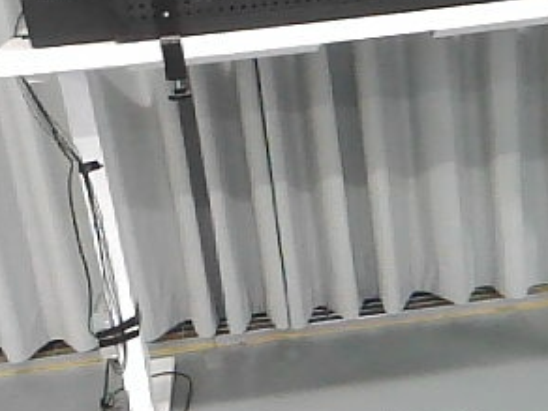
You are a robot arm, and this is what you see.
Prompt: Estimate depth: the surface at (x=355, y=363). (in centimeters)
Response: 209.3 centimeters

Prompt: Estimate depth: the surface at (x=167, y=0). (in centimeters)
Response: 135.0 centimeters

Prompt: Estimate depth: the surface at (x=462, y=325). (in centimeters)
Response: 221.1 centimeters

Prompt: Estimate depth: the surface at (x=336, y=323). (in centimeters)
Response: 226.0 centimeters

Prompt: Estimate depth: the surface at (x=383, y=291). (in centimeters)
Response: 224.1 centimeters

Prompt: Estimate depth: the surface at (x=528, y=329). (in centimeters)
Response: 214.9 centimeters

